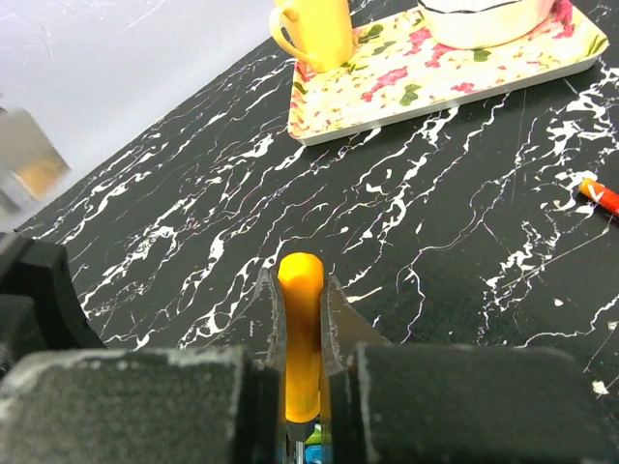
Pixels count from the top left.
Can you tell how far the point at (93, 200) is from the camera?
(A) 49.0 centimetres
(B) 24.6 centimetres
A
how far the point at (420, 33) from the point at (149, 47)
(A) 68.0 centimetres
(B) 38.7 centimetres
B
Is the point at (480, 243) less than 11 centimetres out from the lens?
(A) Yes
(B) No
B
